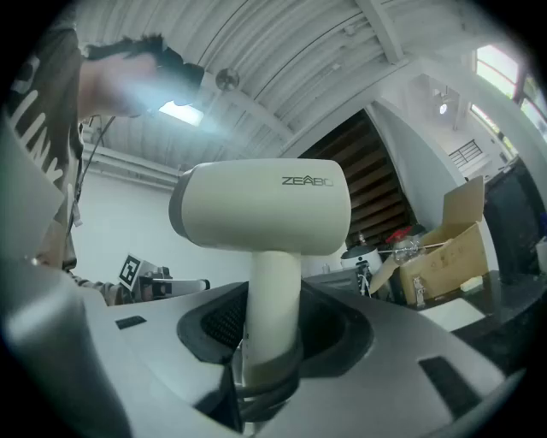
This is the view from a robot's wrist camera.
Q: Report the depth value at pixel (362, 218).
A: 2.27 metres
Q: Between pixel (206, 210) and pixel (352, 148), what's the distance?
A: 2.12 metres
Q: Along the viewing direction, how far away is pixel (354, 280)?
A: 0.84 metres
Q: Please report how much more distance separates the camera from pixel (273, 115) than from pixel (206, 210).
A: 1.24 metres
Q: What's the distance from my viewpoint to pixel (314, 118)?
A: 1.28 metres
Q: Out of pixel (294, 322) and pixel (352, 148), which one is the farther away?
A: pixel (352, 148)
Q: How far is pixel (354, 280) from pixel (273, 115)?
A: 1.90 metres
